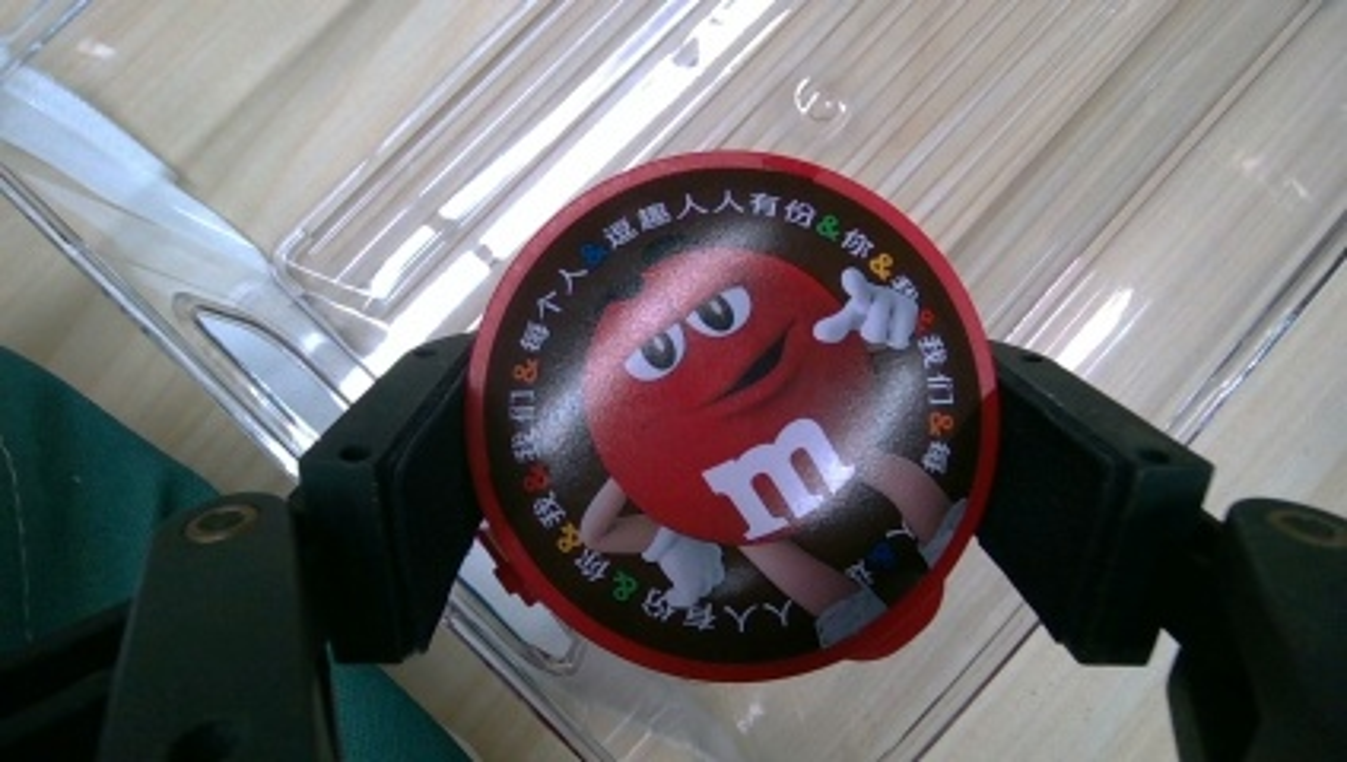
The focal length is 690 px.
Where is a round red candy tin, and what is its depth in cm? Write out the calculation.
Location: (732, 379)
Edge pixels: (468, 415), (995, 415)
Size in pixels = 995 - 468 = 527 px
True size: about 5.6 cm
Distance = focal length * true size / size in pixels = 690 * 5.6 / 527 = 7.3 cm
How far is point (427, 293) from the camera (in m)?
0.174
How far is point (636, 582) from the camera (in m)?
0.069
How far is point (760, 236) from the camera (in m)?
0.071
